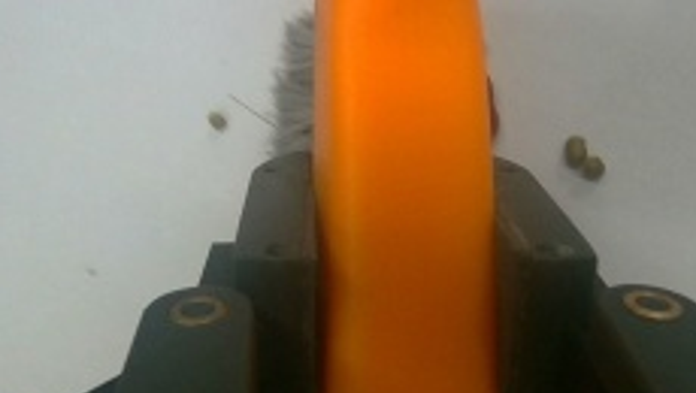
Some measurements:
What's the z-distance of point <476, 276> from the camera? That's 8.0 cm.
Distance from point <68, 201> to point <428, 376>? They're about 14.2 cm apart.
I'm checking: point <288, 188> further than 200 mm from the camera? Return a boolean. false
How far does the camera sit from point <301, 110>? I'd estimate 16.1 cm.
